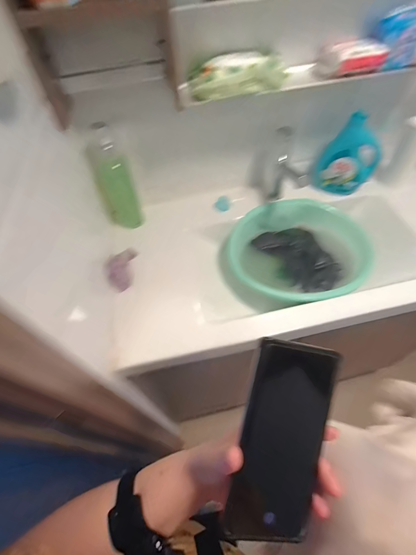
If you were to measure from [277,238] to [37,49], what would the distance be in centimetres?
69.9

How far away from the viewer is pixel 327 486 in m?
0.23

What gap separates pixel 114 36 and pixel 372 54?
528 mm

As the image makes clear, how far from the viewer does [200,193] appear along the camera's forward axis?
84.1cm

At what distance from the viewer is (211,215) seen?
2.814 ft

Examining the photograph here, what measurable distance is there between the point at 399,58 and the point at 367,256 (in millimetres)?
445

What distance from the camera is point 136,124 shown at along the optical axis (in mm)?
649

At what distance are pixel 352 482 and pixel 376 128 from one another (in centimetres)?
91.4

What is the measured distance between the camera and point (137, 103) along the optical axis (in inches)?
24.52

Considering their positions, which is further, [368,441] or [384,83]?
[384,83]

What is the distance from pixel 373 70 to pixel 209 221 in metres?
0.53

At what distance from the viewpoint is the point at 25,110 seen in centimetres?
44.8

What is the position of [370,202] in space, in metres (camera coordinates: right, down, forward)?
(0.477, -0.219, 0.793)

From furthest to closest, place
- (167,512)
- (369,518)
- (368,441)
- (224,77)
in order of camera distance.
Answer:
(224,77)
(167,512)
(368,441)
(369,518)

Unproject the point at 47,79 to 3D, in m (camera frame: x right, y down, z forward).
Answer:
(-0.311, -0.384, 0.522)

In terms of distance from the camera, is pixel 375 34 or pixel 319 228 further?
pixel 319 228

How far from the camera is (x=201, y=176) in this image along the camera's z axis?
0.82 metres

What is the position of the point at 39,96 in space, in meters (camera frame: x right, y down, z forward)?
(-0.298, -0.321, 0.478)

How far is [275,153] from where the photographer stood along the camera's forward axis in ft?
2.76

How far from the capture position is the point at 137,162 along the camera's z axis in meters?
0.71

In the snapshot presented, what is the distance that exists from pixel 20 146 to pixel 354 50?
2.276 feet

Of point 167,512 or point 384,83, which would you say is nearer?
point 167,512

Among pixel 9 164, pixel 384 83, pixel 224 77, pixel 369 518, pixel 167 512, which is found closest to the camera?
pixel 369 518
